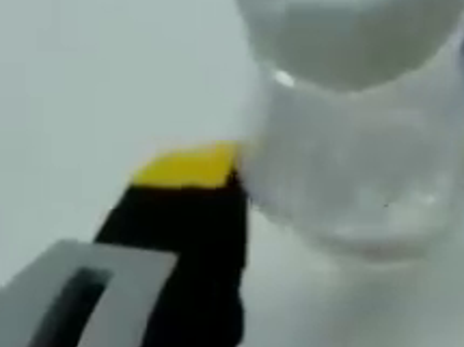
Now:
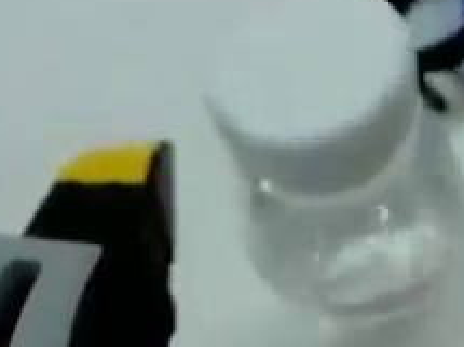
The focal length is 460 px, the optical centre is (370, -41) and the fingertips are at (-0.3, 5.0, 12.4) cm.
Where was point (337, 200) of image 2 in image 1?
[349, 100]
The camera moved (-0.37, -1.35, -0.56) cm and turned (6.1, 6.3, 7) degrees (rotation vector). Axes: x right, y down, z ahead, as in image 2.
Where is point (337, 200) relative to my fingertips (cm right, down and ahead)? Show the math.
Match in image 1: (349, 100)
Lens distortion: too large to triangulate
Depth by eye: about 9.3 cm
Right of the camera: about -0.7 cm
Down from the camera: about 5.4 cm
Offset = (right, down, depth) - fingertips = (-0.7, 5.4, 9.3) - (-0.3, 5.0, 12.4) = (-0.4, 0.4, -3.1) cm
Would closing now pinch that exact spot? maybe
